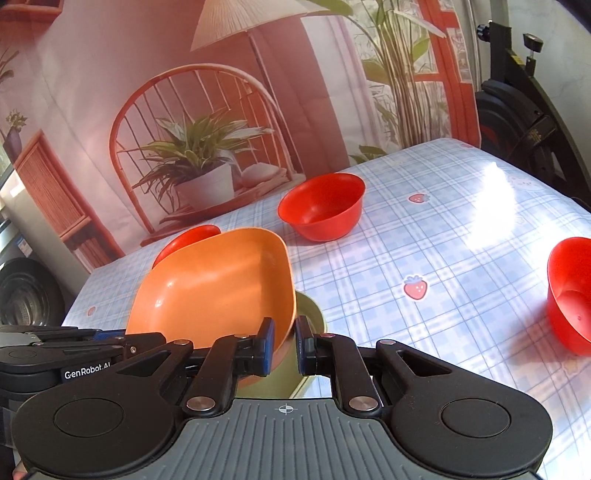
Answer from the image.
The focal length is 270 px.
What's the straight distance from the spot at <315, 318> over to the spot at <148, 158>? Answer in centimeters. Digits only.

54.4

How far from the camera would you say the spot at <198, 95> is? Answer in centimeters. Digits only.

48.3

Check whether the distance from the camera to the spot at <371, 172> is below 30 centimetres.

no

